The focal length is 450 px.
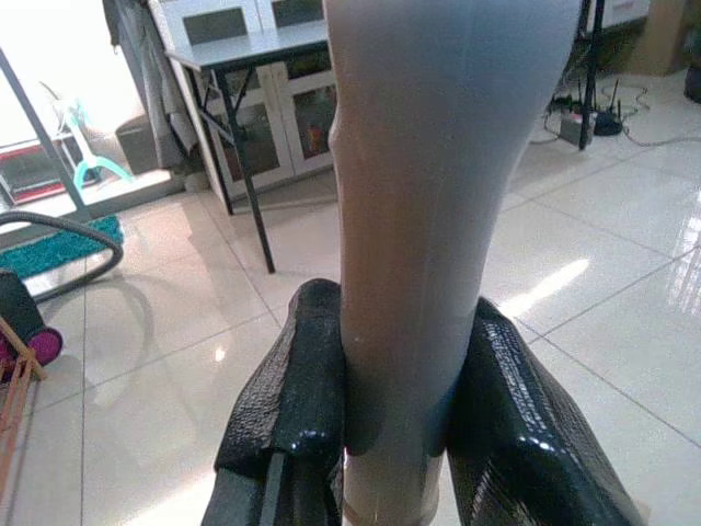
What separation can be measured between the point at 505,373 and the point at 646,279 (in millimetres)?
1275

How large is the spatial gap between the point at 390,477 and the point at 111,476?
3.397ft

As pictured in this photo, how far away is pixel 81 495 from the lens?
2.868 feet

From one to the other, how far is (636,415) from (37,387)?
1.37 m

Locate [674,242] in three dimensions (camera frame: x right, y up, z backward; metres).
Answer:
(0.876, 0.055, -1.231)

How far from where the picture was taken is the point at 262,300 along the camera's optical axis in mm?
1287

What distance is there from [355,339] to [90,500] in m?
1.05

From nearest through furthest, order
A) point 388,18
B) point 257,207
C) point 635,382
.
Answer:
1. point 388,18
2. point 635,382
3. point 257,207

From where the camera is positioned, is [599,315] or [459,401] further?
[599,315]

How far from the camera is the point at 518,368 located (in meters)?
0.07

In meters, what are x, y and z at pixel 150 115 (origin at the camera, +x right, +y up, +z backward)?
(-0.826, 0.593, -1.803)

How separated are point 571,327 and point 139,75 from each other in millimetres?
1805

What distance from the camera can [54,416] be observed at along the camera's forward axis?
1050 mm

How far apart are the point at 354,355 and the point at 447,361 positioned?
13 millimetres

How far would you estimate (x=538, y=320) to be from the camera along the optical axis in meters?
1.06

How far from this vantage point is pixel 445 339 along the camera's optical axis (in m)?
0.06

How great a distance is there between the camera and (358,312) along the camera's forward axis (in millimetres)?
61

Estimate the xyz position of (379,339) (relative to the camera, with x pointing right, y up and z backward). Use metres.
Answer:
(0.003, -0.010, -0.061)

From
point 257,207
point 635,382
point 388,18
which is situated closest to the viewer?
point 388,18

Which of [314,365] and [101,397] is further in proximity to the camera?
[101,397]

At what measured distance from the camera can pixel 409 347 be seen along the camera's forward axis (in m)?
0.06

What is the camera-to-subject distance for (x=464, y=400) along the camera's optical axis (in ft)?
0.23

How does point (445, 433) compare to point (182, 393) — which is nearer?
point (445, 433)
